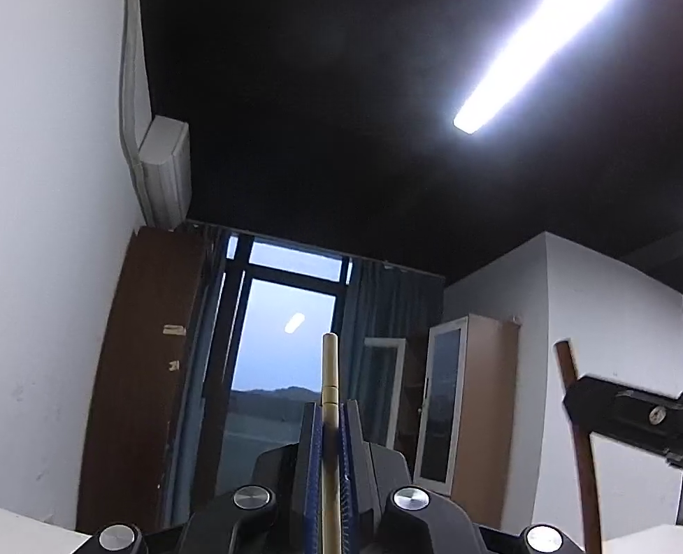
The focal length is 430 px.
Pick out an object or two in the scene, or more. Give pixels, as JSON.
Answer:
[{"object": "pale wooden chopstick", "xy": [333, 522]}]

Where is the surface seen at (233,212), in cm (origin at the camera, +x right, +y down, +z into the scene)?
(-85.7, -52.4, 335.6)

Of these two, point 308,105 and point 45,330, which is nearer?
point 45,330

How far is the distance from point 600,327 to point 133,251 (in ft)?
9.57

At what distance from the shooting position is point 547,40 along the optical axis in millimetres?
1336

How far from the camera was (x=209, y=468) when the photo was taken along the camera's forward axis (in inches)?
116.67

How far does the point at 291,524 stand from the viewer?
0.232 feet

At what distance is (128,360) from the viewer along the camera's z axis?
2028 mm

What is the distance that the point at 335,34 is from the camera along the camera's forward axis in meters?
1.71

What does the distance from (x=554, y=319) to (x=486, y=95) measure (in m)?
1.42

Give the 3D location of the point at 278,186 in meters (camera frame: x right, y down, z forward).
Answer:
(-0.438, -0.639, 2.968)

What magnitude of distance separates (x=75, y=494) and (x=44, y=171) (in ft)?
5.29

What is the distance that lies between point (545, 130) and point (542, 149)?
6.11 inches

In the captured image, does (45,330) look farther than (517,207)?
No

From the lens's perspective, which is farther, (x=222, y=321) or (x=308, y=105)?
(x=222, y=321)

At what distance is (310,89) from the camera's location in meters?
2.06

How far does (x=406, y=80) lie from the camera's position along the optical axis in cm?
193.3

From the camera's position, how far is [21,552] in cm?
43.0
